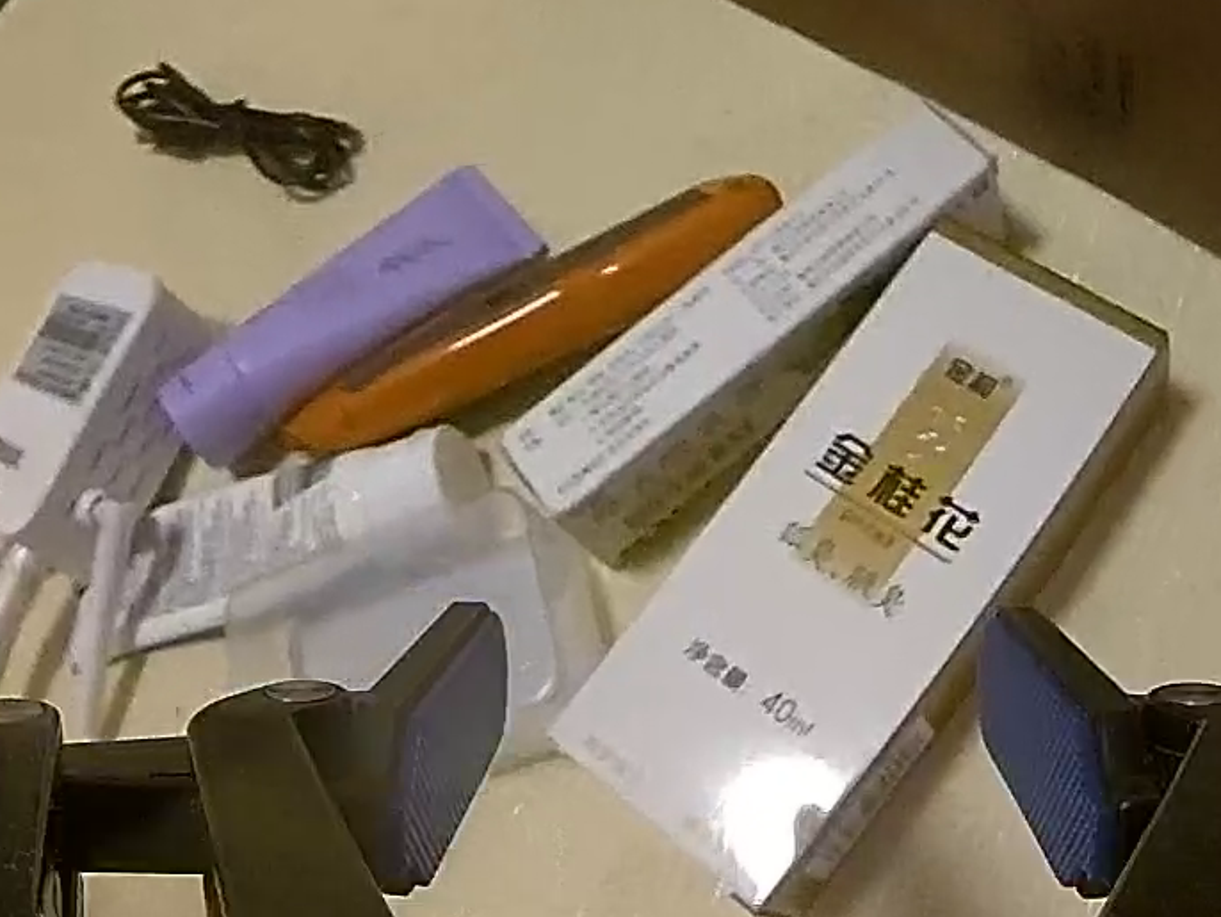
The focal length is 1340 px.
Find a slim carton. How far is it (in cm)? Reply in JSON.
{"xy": [746, 358], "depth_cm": 28.6}
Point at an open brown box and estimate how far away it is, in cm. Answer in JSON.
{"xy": [1102, 25], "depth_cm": 26.4}
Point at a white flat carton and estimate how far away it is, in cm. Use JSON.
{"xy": [880, 570], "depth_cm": 25.9}
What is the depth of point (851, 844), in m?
0.269
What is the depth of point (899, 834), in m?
0.267
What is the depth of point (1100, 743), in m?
0.101
